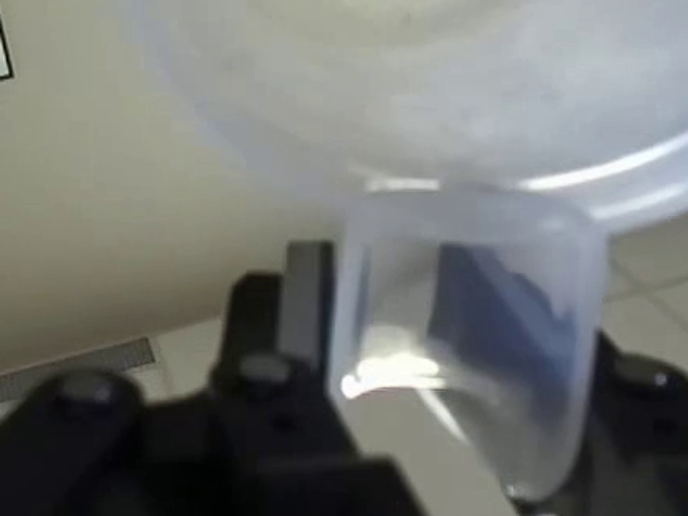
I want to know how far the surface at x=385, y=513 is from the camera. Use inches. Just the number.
4.0
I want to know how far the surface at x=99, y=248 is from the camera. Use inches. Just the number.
169.7
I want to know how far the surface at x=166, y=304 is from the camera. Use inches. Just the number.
179.9
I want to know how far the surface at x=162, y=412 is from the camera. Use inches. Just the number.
5.0
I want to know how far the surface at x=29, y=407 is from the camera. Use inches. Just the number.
4.6
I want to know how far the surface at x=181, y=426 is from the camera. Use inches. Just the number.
4.9
